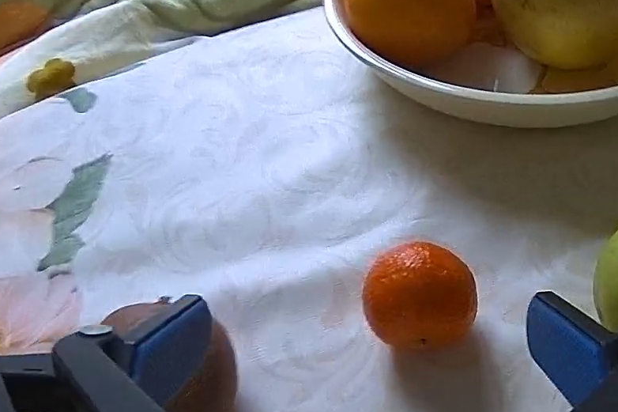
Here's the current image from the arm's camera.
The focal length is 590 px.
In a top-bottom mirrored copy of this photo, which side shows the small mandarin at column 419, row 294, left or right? Right.
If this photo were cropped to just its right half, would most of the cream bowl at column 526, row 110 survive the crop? Yes.
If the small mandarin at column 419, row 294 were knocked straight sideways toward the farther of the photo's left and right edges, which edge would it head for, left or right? Left.
